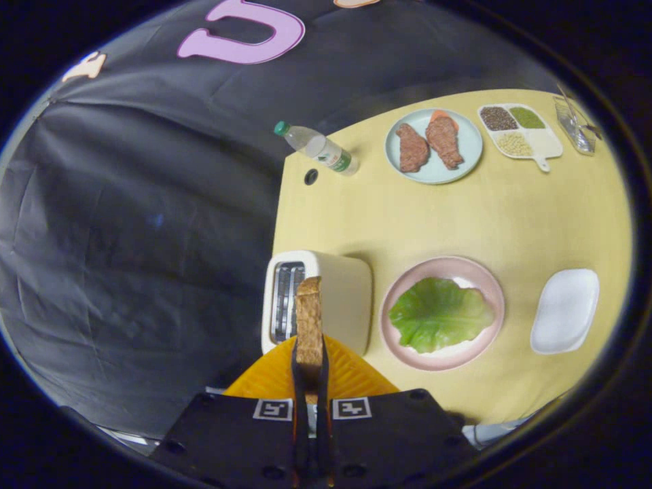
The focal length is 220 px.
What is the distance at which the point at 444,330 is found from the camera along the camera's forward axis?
28.1 centimetres

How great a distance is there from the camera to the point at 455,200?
33.8 centimetres

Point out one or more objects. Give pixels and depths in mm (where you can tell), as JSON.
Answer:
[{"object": "crinkled green lettuce leaf", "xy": [439, 314], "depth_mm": 296}, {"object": "round pink plate", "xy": [415, 356], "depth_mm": 304}, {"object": "cream-white two-slot toaster", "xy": [341, 292], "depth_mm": 324}, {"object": "pale yellow tabletop", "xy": [483, 217], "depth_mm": 298}, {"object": "rounded white tray", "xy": [565, 311]}]

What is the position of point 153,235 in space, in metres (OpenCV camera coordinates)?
(-0.554, -0.041, 0.562)

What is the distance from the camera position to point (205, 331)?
2.178 feet

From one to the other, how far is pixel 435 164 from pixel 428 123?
126 millimetres

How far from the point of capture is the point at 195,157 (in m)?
0.64

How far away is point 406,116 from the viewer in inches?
15.77

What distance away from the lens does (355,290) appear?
1.163 feet

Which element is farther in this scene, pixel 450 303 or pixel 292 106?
pixel 292 106

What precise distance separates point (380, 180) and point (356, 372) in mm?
442

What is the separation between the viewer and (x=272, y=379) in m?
0.09

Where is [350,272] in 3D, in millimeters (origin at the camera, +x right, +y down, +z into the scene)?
(39, 51, 352)

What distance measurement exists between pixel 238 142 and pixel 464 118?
0.77m

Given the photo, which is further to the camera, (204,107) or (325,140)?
(204,107)

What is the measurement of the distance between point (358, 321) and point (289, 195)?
18.93 inches

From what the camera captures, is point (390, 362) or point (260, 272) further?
point (260, 272)

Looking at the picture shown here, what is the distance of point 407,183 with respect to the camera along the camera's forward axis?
411mm
